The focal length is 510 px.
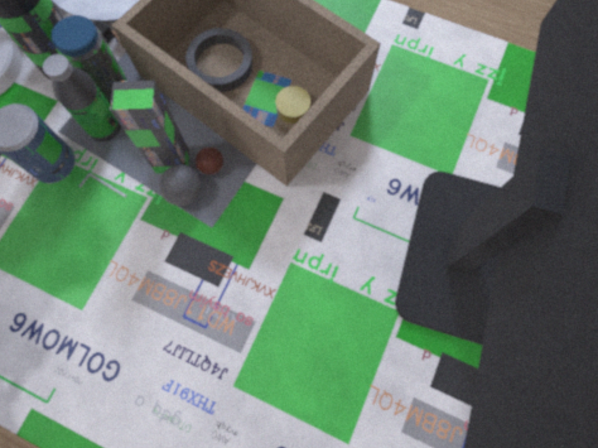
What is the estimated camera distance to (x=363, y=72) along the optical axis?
684mm

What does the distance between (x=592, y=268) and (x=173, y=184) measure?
493 mm

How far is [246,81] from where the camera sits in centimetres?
77.8

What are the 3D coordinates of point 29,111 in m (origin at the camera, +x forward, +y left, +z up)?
(0.635, 0.341, 0.142)

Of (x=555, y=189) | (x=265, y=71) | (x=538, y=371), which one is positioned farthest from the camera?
(x=265, y=71)

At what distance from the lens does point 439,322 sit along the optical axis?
673mm

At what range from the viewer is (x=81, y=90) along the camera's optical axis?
63.7 centimetres

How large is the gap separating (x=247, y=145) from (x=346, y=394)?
34.9 cm

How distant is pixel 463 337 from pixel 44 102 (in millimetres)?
696

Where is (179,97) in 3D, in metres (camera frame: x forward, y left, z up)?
(0.734, 0.174, 0.184)

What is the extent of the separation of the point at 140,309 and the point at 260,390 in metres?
0.19

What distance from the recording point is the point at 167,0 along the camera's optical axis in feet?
2.33

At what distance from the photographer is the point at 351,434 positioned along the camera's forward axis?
2.119ft

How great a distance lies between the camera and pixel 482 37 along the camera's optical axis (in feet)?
2.64

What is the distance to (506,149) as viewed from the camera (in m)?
0.75

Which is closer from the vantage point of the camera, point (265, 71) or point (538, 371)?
point (538, 371)
